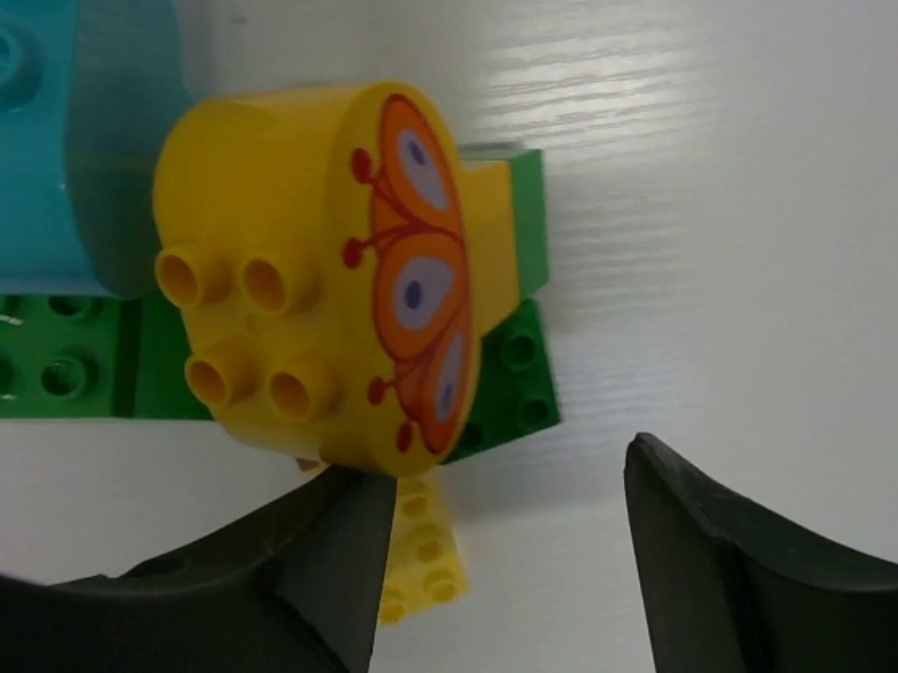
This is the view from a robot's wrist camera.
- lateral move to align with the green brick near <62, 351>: 8.9 centimeters to the left.
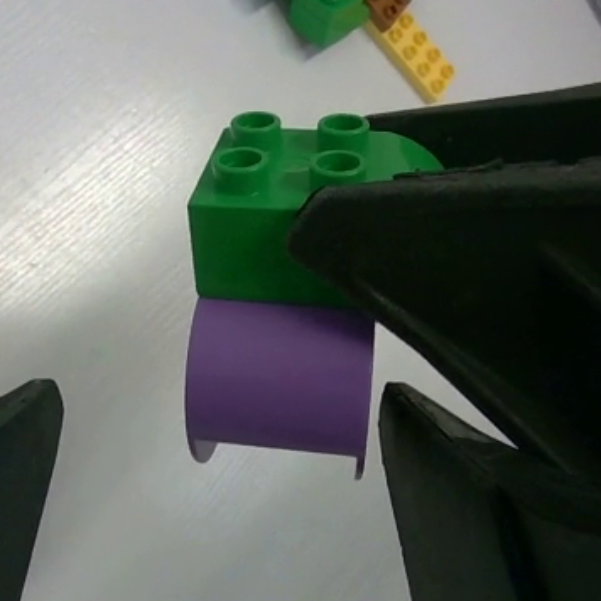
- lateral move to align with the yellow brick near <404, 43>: 12.1 centimeters to the right.
